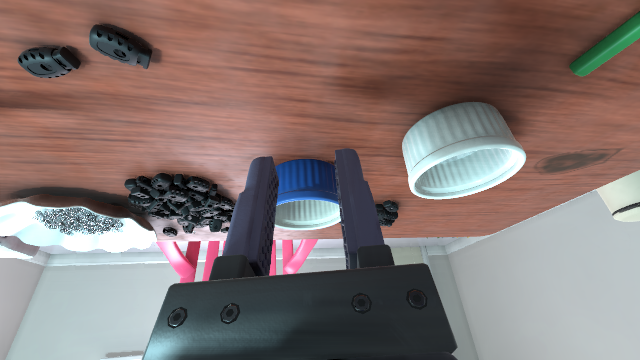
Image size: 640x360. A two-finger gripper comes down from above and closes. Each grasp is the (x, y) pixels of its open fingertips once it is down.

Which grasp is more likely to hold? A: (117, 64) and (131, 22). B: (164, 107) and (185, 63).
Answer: A

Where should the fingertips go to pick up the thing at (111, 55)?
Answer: [[123, 67], [126, 14]]

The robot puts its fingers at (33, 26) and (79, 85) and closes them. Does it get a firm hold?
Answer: Yes

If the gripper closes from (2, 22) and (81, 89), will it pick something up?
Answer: Yes

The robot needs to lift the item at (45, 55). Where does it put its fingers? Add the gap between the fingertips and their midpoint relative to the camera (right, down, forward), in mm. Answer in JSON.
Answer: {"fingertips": [[19, 27], [81, 84]], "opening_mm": 38, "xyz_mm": [-157, -71, 156]}

